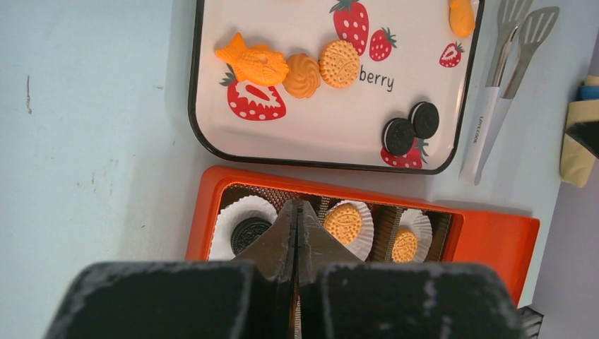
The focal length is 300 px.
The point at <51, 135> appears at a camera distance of 217 millimeters.
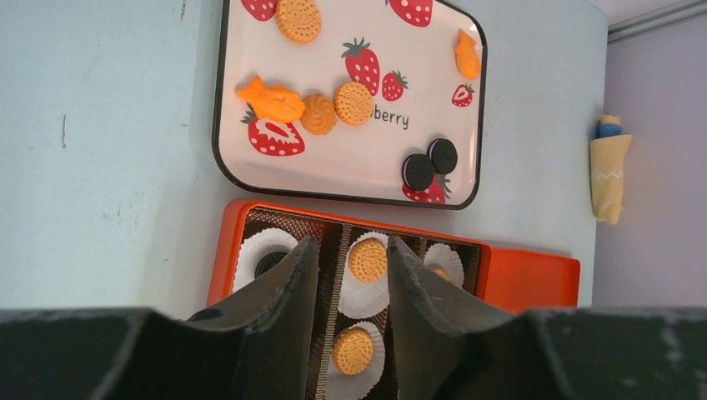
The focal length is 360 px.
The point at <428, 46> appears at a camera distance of 458 millimeters.
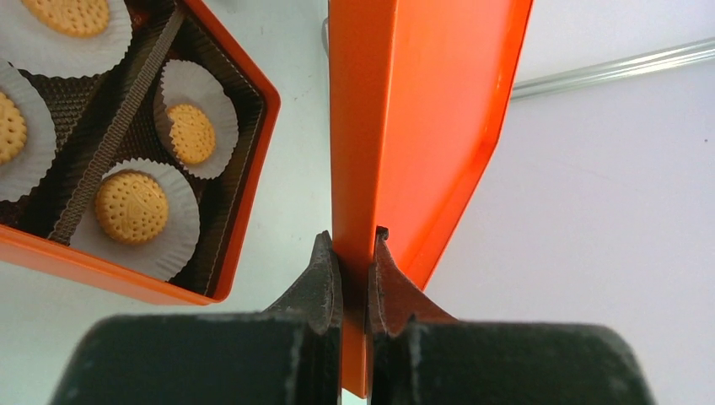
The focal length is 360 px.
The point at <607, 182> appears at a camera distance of 673 millimeters.
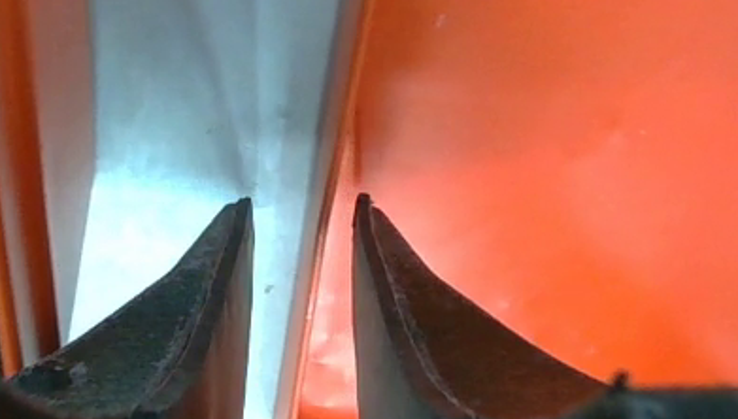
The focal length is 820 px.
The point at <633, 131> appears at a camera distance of 161 millimeters.
